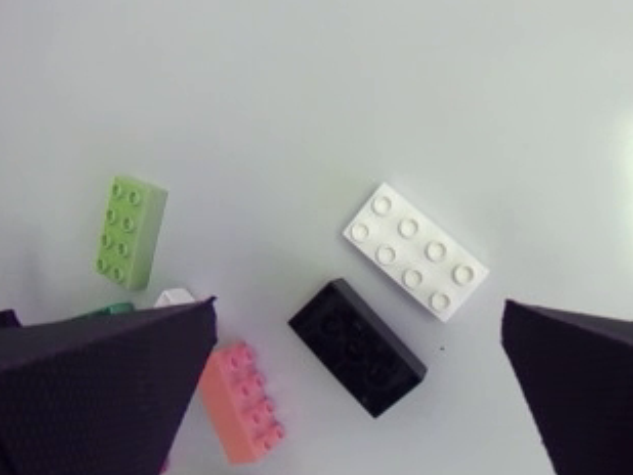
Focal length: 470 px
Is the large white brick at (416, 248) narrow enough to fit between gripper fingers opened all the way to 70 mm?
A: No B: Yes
B: Yes
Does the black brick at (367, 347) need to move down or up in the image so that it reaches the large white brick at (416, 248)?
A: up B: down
A: up
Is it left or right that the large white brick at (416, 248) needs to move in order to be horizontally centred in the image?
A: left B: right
A: left
